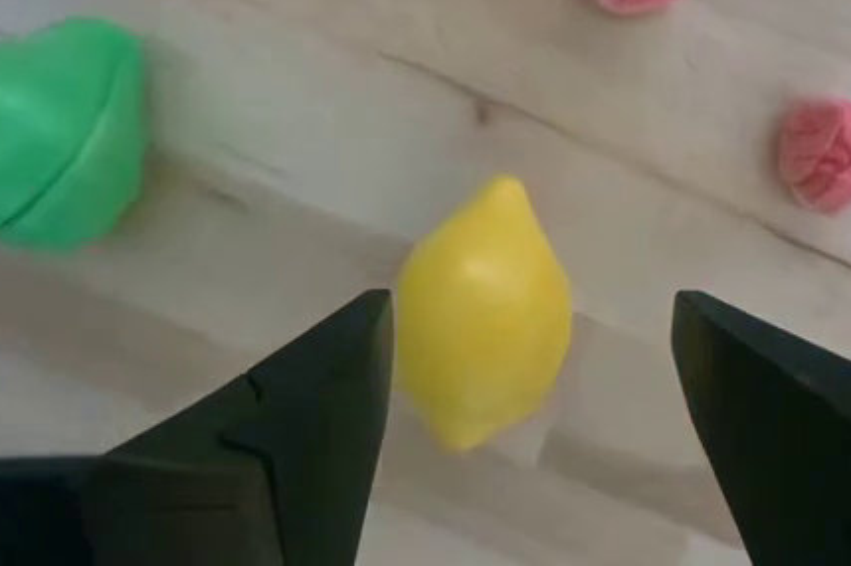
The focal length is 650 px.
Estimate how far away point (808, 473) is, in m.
0.07
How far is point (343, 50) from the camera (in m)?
0.18
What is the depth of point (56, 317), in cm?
18.0
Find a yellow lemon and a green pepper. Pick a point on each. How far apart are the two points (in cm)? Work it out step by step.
Yellow lemon: at (481, 313), depth ~ 14.0 cm
Green pepper: at (12, 121), depth ~ 14.1 cm
Gap across the image ~ 11.2 cm
Depth gap = 14.1 - 14.0 = 0.1 cm
Total distance = sqrt(gap across the image**2 + depth gap**2) = sqrt(11.2**2 + 0.1**2) = 11.2 cm
